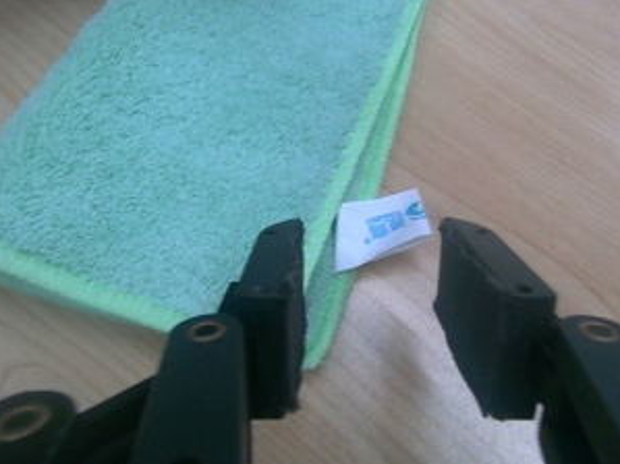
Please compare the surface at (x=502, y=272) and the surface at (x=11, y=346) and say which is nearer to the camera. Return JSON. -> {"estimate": "surface at (x=502, y=272)"}
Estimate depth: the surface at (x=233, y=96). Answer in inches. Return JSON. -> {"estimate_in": 6.8}
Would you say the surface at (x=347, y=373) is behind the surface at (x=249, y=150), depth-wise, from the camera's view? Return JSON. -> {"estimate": false}
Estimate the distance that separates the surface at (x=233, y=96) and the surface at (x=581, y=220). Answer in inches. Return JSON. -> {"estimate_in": 5.3}
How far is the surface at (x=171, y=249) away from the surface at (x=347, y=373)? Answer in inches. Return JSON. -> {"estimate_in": 2.7}
